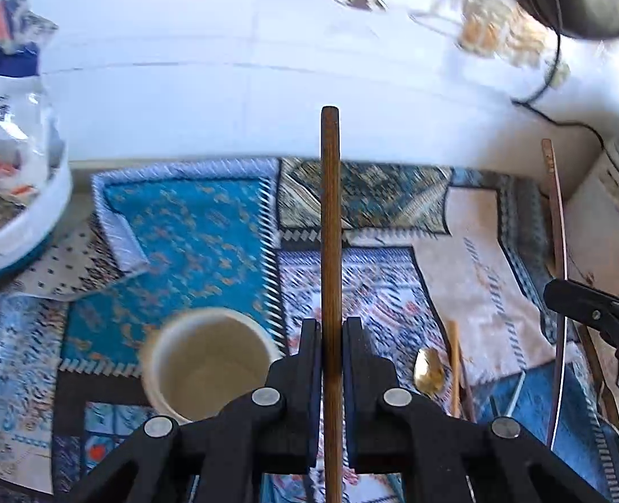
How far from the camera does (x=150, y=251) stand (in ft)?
1.198

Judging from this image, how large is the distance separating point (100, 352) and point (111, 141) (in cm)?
24.5

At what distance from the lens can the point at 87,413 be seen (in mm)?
243

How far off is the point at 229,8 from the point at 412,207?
0.352 meters

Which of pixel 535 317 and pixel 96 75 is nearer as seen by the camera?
pixel 96 75

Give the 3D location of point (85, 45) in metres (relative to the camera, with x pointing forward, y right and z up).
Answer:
(0.263, -0.241, 0.212)

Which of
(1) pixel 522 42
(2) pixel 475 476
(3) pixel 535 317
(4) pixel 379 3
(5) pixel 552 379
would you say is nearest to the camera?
(2) pixel 475 476

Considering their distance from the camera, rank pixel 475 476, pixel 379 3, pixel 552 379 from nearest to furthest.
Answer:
pixel 475 476 → pixel 379 3 → pixel 552 379

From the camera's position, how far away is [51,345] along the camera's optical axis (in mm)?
270

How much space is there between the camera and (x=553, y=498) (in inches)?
1.71

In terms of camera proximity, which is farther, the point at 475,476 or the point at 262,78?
the point at 262,78

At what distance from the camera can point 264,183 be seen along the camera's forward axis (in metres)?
0.430

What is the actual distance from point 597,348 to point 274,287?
45.4 cm

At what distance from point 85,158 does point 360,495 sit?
48.0 centimetres

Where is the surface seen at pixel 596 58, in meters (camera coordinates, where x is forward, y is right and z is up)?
(0.306, 0.397, 0.269)

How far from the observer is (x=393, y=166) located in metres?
0.438

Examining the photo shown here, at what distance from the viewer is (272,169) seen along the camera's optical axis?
409mm

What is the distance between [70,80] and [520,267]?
648mm

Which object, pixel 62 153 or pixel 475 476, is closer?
pixel 475 476

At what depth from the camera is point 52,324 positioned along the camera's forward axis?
0.283 meters

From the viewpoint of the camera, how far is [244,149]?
0.405 meters

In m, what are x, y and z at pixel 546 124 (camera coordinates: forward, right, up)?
(0.400, 0.345, 0.186)

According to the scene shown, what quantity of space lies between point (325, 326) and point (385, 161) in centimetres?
36.6
